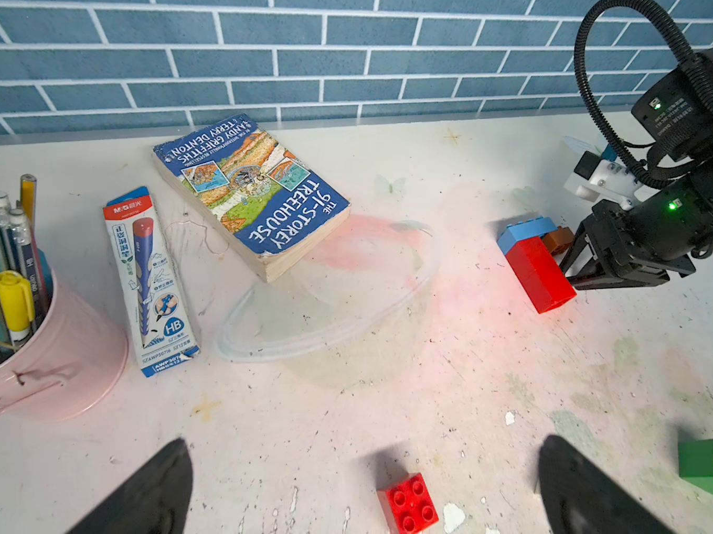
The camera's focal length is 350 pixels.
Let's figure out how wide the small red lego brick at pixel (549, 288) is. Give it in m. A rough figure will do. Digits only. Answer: 0.04
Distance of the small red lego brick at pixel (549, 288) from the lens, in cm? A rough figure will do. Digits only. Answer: 39
